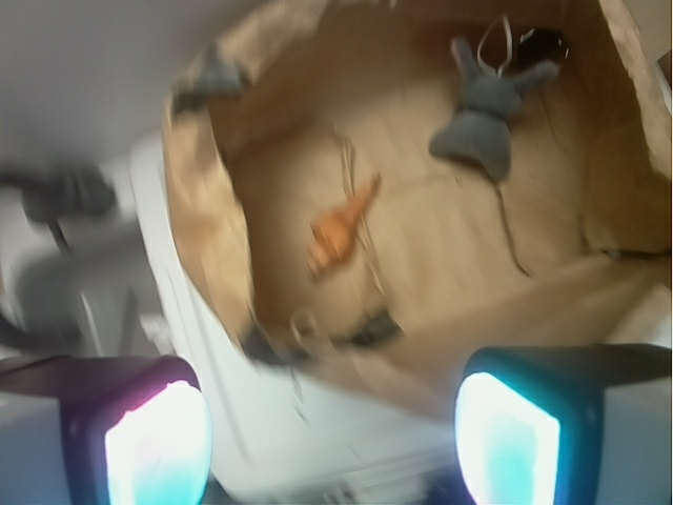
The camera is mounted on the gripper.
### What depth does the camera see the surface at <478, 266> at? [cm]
~27 centimeters.

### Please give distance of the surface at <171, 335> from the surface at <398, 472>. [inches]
~9 inches.

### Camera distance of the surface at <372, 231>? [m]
~0.28 meters.

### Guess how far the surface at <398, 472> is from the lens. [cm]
~27 centimeters.

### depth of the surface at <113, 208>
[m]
~0.35 meters.

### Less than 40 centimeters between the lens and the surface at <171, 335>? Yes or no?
Yes.

